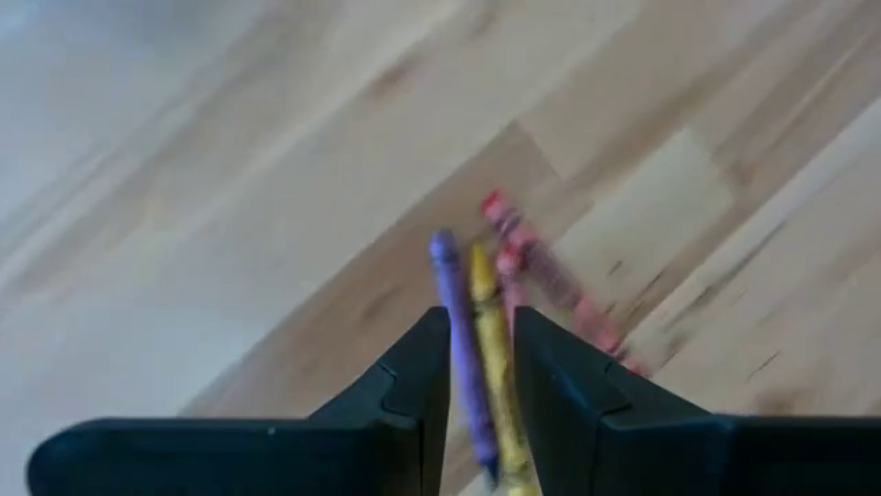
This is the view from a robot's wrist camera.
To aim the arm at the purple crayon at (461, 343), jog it 0.00 m to the left and 0.03 m down.
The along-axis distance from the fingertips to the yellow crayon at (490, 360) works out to 0.04 m.
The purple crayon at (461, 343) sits 0.16 m from the camera.
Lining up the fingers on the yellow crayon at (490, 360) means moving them 0.01 m to the right and 0.03 m down.
